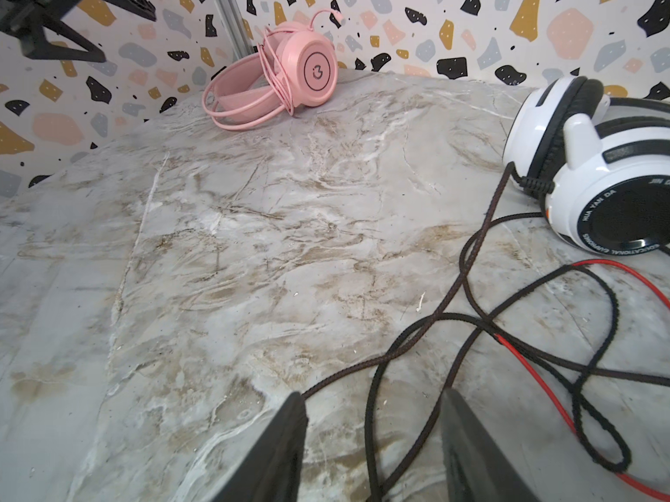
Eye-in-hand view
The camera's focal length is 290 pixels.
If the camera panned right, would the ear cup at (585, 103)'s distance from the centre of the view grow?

no

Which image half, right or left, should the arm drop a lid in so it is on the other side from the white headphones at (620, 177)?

left

